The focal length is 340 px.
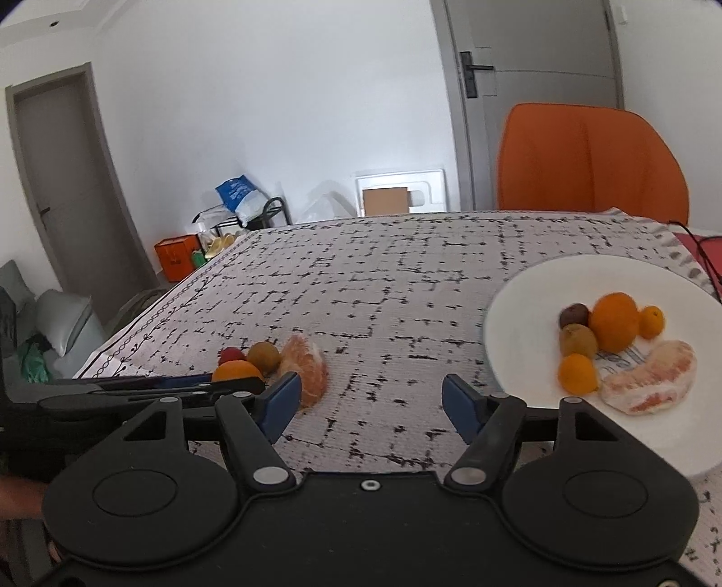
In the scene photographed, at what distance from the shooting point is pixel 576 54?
1011 mm

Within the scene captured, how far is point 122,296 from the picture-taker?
6.920 ft

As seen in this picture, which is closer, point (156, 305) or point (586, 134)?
point (156, 305)

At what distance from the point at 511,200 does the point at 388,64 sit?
1211 millimetres

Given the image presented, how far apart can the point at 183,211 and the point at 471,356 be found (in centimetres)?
250.9

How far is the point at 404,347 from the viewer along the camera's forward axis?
0.819 feet

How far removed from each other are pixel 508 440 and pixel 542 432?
1.8cm

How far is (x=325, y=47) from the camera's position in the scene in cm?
134.0

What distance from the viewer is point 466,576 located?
33 mm

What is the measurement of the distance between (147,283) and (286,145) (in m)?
1.67

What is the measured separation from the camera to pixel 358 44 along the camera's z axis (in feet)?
4.27

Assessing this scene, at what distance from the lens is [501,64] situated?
46.07 inches

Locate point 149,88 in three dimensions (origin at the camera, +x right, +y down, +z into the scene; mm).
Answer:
(-1559, -1475, 1636)

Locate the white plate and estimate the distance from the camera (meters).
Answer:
[518, 292], 0.227 meters

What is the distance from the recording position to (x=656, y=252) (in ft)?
0.92

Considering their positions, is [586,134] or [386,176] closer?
[586,134]

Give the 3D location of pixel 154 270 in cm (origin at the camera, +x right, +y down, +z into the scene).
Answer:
(-177.1, -22.9, 234.9)

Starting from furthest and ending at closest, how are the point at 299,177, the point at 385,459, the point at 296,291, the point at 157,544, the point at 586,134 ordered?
the point at 299,177 > the point at 586,134 > the point at 296,291 > the point at 385,459 > the point at 157,544
